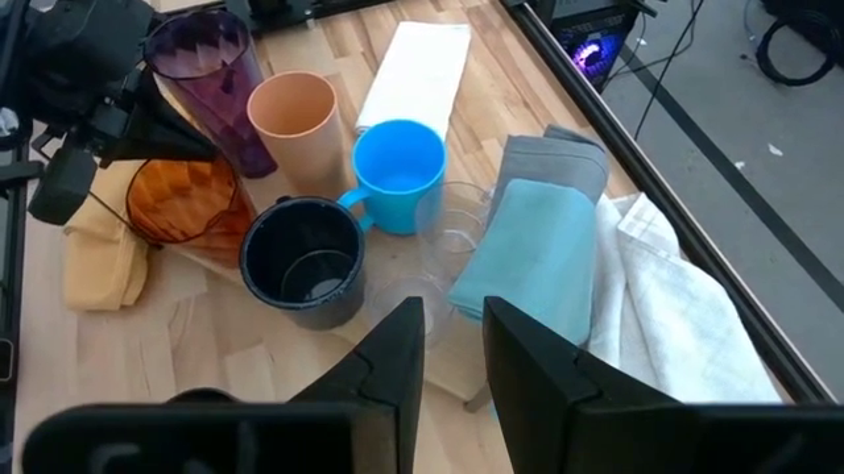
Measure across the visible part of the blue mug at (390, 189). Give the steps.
True size ≈ 11.0 cm
Edge pixels: (380, 228), (410, 120)
Apparent size = √((410 − 380)² + (228 − 120)²) = 112 px
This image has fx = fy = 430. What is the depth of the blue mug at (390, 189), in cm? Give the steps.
Depth = focal length × true size ÷ apparent size = 430 × 11.0 ÷ 112 = 42.2 cm
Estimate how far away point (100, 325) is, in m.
0.46
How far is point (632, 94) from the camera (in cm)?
182.6
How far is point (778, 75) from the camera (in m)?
1.81
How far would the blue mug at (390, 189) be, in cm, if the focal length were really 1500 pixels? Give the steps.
Depth = focal length × true size ÷ apparent size = 1500 × 11.0 ÷ 112 = 147.3 cm
